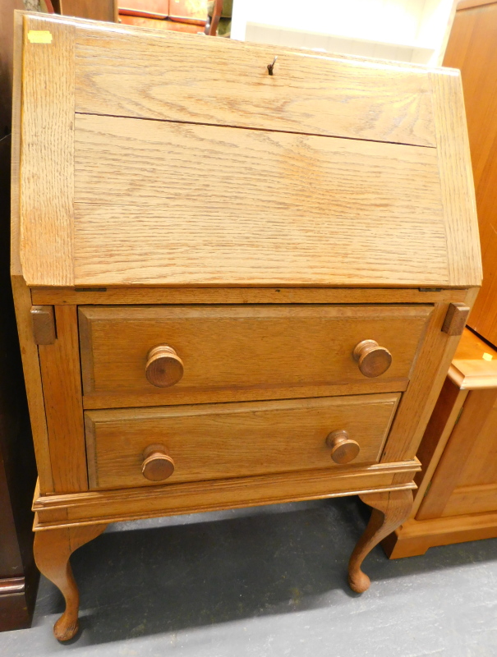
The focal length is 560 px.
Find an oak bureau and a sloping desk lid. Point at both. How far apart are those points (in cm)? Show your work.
Oak bureau: pixel (229, 273), depth: about 88.6 cm
Sloping desk lid: pixel (232, 163), depth: about 91.5 cm
Difference across the image: about 18.2 cm
Depth difference = 91.5 - 88.6 = 2.9 cm
Distance = sqrt(difference across the image^2 + depth difference^2) = sqrt(18.2^2 + 2.9^2) = 18.4 cm
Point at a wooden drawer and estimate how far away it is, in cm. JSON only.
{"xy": [241, 351], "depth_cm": 95.4}
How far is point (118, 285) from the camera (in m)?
0.844
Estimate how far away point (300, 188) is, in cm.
94.1
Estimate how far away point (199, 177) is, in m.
0.899
